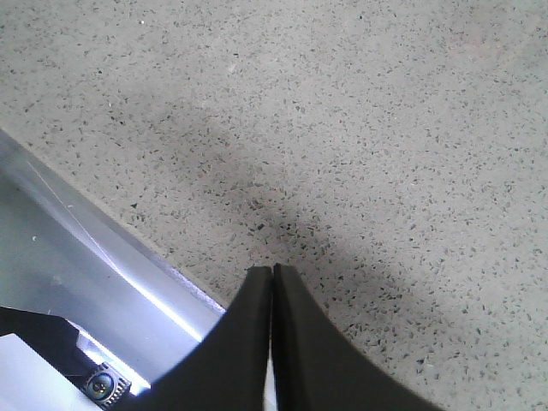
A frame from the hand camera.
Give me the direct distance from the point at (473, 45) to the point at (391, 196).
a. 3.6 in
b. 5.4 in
b
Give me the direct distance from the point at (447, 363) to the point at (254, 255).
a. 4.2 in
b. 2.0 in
a
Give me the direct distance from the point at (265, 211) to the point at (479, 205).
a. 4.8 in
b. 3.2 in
a
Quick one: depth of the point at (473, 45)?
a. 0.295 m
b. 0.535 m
a
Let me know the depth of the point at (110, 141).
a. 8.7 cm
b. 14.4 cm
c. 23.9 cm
c
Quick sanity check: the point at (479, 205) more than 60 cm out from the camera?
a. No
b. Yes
a
